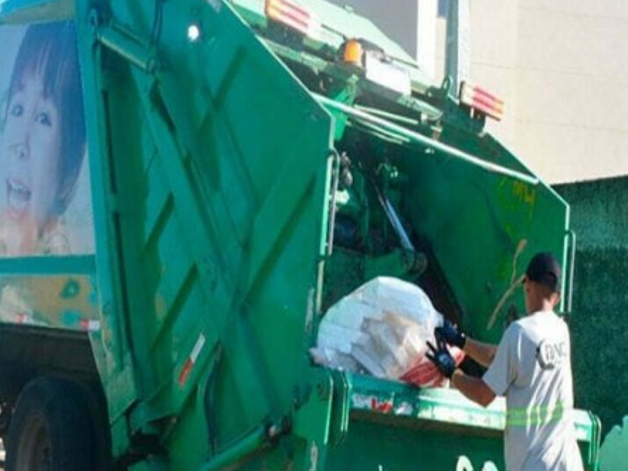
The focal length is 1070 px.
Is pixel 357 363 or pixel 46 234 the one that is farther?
pixel 46 234

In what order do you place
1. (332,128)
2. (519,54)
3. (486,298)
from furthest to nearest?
(519,54) → (486,298) → (332,128)

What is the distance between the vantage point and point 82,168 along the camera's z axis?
17.6 feet

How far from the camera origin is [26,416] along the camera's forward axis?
18.2 ft

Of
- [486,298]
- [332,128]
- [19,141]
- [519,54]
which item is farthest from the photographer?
[519,54]

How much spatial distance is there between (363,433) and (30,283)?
2511 mm

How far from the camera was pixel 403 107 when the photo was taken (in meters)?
5.11

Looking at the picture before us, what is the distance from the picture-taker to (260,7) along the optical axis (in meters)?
4.88

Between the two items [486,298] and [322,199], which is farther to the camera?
[486,298]

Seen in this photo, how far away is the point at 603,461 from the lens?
234 inches

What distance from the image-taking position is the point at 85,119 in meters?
5.34

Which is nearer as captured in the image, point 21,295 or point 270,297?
point 270,297

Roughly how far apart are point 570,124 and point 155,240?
17408 mm

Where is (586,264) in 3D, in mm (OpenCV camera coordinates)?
(1799, 191, 6969)

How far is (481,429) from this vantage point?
4330 millimetres

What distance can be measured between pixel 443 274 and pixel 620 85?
57.9 ft

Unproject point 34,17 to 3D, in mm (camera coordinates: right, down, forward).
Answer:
(-1572, -1226, 6128)

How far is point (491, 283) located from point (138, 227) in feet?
5.50

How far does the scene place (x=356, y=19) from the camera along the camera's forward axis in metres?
6.21

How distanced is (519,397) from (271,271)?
105cm

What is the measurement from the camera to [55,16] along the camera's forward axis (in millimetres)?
5871

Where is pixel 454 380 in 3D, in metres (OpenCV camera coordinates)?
(0.51, 0.53, 3.85)

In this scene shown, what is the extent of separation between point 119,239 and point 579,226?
3421 millimetres
